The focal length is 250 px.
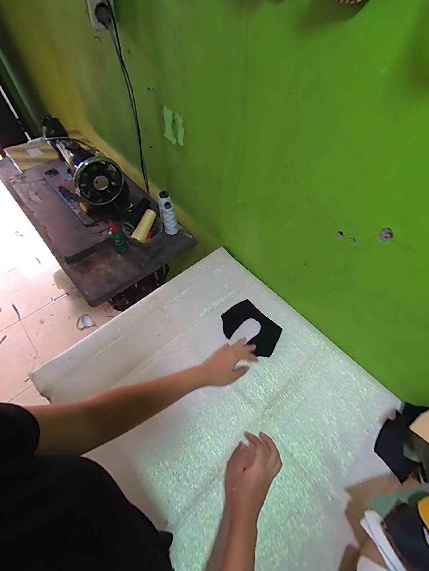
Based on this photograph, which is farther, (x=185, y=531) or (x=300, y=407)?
(x=300, y=407)

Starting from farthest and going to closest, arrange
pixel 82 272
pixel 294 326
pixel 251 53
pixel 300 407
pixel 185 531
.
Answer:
pixel 82 272 > pixel 294 326 > pixel 300 407 > pixel 185 531 > pixel 251 53

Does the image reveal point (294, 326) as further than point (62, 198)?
No

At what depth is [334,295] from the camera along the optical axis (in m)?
0.565

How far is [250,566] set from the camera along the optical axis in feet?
1.154

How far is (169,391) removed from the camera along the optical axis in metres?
0.439

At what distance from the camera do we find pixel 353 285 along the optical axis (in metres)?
0.512

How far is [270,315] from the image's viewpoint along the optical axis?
68.9cm

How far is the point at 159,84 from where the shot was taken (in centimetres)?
64.1

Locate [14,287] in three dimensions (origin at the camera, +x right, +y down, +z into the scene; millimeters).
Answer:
(-1299, 15, 1600)

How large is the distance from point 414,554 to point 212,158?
801mm

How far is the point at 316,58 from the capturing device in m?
0.338

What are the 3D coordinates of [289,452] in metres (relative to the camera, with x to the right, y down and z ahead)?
(0.157, 0.351, 0.517)

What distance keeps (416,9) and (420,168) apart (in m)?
0.159

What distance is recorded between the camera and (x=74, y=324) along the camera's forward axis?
145.7cm

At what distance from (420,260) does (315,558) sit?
54.2 centimetres

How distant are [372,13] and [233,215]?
1.472 feet

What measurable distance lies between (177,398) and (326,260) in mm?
411

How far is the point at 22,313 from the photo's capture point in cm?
147.2

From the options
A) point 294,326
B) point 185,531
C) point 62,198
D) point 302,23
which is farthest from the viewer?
point 62,198

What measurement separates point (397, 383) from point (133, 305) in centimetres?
67.5

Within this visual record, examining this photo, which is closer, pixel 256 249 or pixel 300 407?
pixel 300 407

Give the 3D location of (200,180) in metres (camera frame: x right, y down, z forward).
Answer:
(-0.040, -0.305, 0.716)
